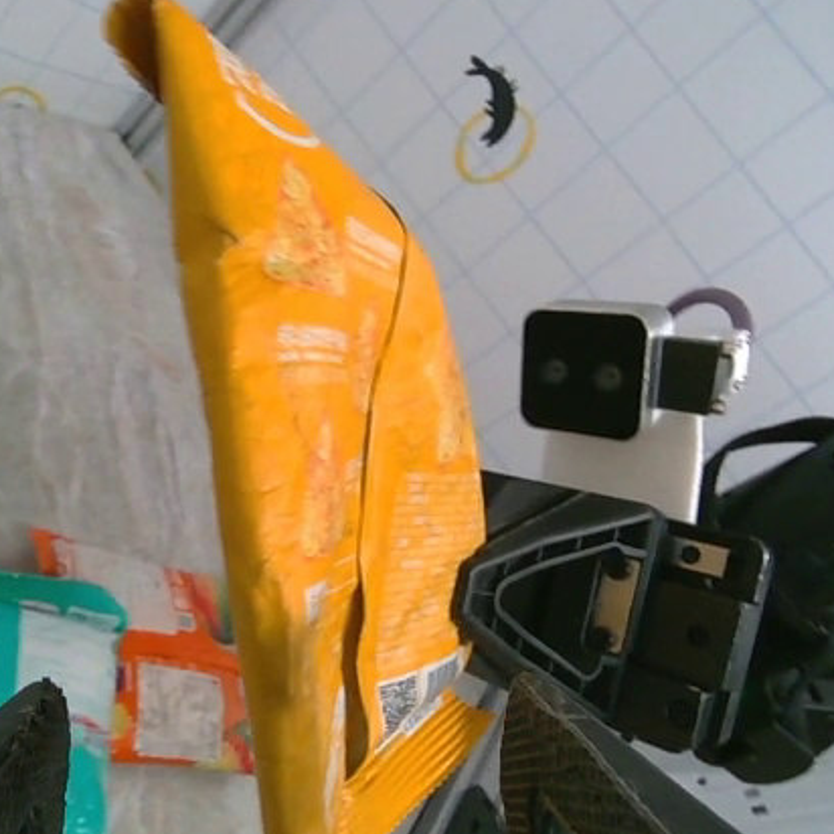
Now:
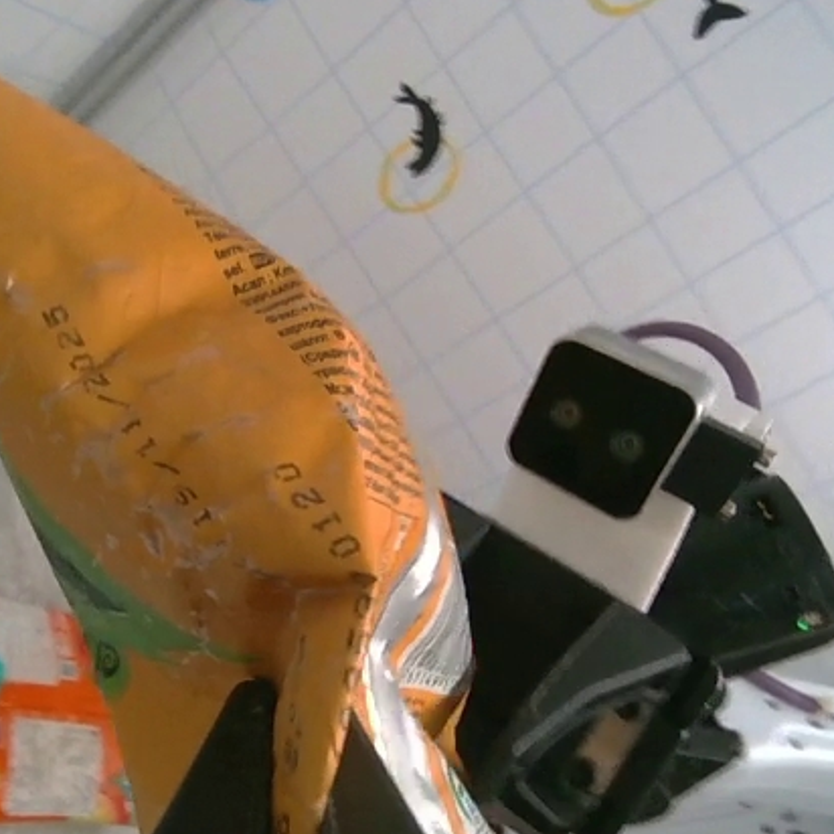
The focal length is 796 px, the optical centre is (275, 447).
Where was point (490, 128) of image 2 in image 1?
[565, 90]
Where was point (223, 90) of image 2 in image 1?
[294, 81]
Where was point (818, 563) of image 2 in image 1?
moved
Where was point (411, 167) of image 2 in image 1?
[486, 137]
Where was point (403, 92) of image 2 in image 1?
[474, 64]
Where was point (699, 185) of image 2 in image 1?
[789, 123]
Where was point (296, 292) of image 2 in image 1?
moved
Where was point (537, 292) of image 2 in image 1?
[623, 249]
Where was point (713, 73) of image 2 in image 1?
[798, 7]
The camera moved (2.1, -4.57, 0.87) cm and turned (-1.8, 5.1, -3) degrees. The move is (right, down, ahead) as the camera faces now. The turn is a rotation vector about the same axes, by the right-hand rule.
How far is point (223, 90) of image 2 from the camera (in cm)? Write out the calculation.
Match in image 1: (294, 81)
Lens distortion: small
With the camera's turn undone = (294, 81) rotated by (1.8, -5.1, 3) degrees = (243, 50)
Parallax in y = 50 - 90 = -40 px
Pixels from centre = 50 - 447 = -397 px
Depth = (focal length * move down - pixels from centre * move ahead) / parallax = (796 * (-4.57) - (-397) * 0.87) / (-40) = (-3637.72 - (-345.39)) / (-40) = -3292.33 / (-40) = 82.3 cm
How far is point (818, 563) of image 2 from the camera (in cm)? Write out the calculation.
Match in image 1: it moved, so can't triangulate
Depth by eye ~ 25.9 cm
